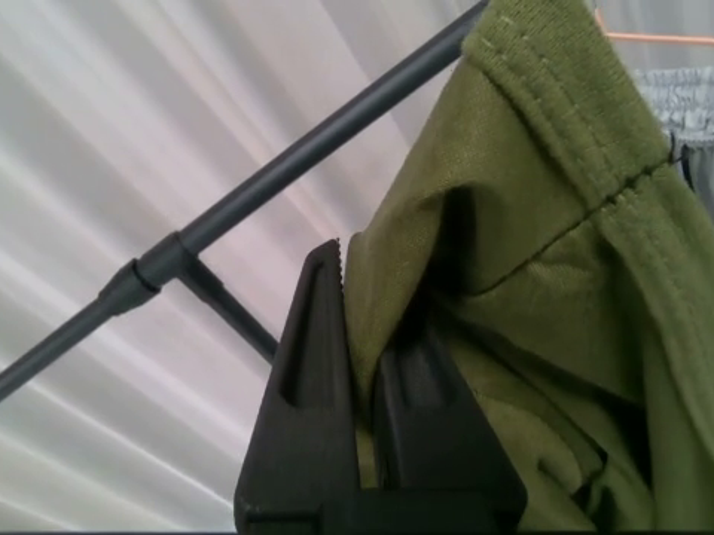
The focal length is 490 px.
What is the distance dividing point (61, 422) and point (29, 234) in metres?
0.527

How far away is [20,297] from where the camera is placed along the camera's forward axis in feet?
3.245

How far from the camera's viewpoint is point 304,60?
0.974 metres

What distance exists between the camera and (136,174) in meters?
0.964

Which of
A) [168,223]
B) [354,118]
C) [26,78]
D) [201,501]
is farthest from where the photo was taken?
[201,501]

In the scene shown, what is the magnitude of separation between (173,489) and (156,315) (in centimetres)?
62.0

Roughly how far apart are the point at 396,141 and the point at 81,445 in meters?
1.121

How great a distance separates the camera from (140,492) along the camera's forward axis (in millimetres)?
1348

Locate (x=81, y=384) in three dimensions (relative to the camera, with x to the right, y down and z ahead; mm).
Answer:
(-688, 292, 1136)

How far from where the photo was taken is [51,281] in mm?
993

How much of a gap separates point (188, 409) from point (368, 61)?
3.249 ft

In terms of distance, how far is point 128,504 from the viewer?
135.3cm

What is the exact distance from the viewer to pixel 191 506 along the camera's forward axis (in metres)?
1.435

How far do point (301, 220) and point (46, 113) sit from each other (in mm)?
569

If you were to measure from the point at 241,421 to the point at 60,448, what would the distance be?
1.575ft

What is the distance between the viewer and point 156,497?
137.4 centimetres

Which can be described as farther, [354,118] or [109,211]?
[109,211]

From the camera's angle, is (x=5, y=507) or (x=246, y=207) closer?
(x=246, y=207)

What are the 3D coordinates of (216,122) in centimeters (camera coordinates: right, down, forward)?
(-29.1, -29.8, 97.1)

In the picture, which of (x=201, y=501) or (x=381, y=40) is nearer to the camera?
(x=381, y=40)

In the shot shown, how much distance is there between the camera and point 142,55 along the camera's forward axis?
2.860ft

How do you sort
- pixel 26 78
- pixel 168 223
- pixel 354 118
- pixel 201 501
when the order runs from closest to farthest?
pixel 354 118
pixel 26 78
pixel 168 223
pixel 201 501

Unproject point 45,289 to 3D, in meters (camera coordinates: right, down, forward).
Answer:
(-0.687, 0.048, 0.996)
